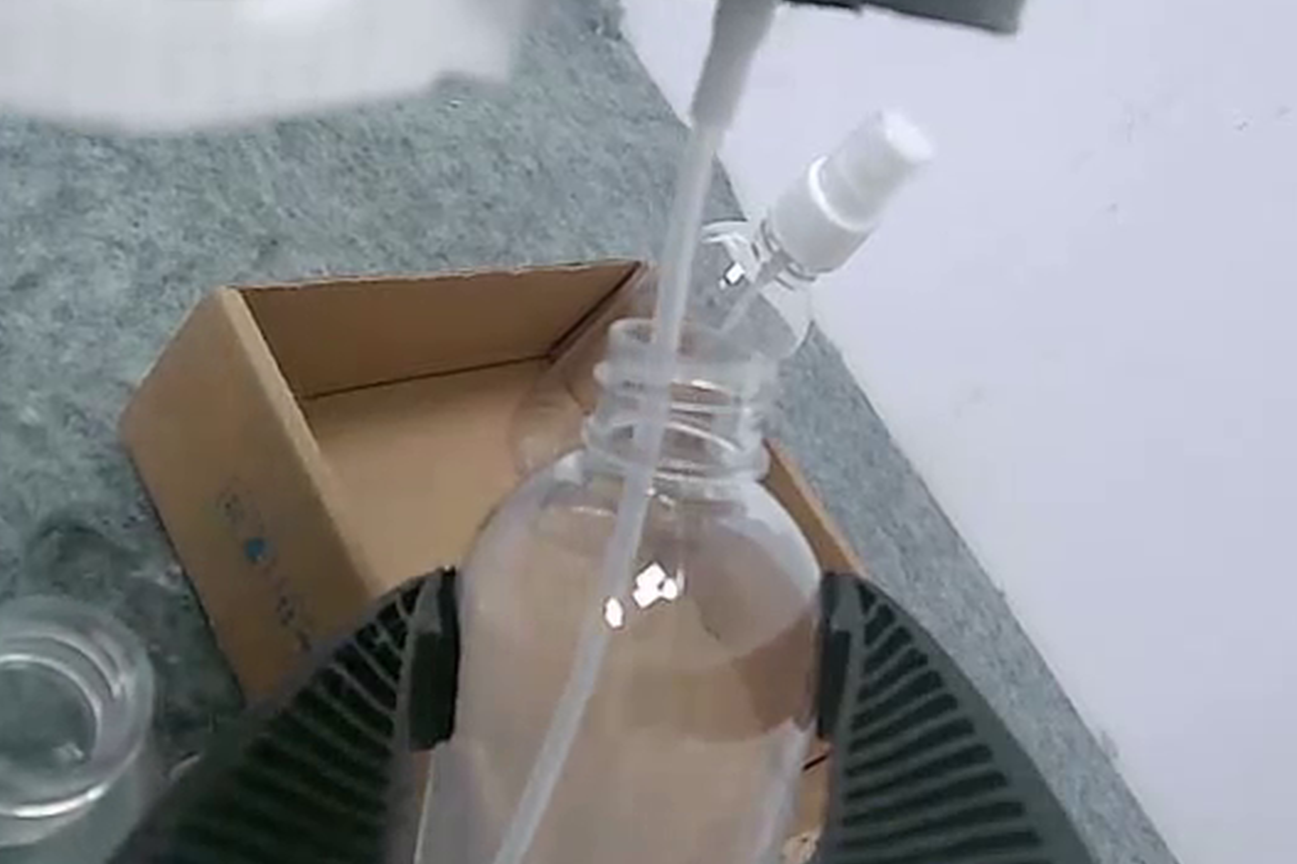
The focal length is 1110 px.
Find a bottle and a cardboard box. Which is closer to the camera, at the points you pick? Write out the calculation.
Bottle: pixel (650, 860), depth ≈ 12.3 cm
Cardboard box: pixel (340, 390), depth ≈ 28.1 cm
Compare the depths: 12.3 < 28.1
Closer to the camera: bottle
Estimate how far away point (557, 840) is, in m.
0.122
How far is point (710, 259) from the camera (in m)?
0.290
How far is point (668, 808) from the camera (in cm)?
12.3
